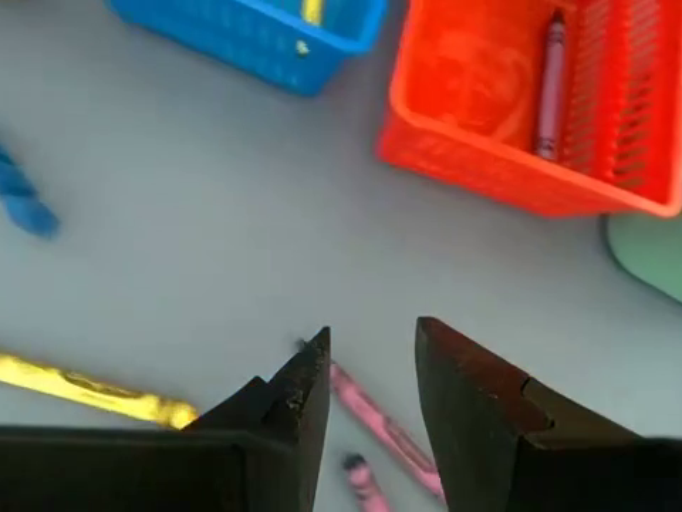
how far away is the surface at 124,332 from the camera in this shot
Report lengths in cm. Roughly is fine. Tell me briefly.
I'd say 17 cm.
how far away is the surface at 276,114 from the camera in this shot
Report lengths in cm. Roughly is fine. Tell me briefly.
I'd say 20 cm.
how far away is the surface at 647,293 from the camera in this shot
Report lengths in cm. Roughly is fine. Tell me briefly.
I'd say 23 cm.
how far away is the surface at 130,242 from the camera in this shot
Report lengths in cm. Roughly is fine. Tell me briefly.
I'd say 17 cm.
